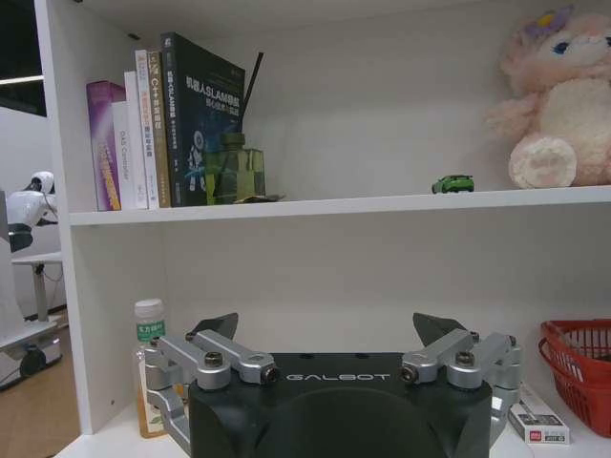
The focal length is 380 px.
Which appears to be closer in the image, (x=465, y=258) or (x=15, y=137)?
(x=465, y=258)

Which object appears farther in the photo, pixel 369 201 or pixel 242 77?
pixel 242 77

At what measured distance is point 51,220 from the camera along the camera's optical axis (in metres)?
3.10

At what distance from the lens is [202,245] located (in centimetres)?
77.3

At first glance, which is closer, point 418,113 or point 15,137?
point 418,113

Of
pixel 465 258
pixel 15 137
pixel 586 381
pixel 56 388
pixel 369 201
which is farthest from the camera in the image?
pixel 15 137

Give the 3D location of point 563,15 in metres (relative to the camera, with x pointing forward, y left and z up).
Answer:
(0.546, -0.378, 0.318)

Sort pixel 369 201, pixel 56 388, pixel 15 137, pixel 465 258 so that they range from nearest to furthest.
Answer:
pixel 369 201 → pixel 465 258 → pixel 56 388 → pixel 15 137

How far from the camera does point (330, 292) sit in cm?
73.2

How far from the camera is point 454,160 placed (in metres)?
0.67

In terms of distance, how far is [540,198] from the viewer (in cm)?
42.9

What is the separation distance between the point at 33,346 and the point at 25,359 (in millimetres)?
96

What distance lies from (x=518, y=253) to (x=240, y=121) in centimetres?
56.4

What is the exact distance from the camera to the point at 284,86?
711mm

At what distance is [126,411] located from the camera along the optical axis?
0.65 meters

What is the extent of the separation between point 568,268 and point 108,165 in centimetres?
79.2

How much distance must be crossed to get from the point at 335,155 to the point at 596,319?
1.771 ft

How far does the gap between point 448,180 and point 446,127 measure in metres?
0.21

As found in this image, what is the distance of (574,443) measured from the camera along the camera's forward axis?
509 mm

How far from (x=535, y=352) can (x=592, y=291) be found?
0.14m

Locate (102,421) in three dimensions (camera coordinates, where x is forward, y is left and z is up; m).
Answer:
(0.603, 0.325, -0.302)

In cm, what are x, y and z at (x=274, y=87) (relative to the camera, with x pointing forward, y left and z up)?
(71.5, 5.8, 27.9)

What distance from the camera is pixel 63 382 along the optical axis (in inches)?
94.48
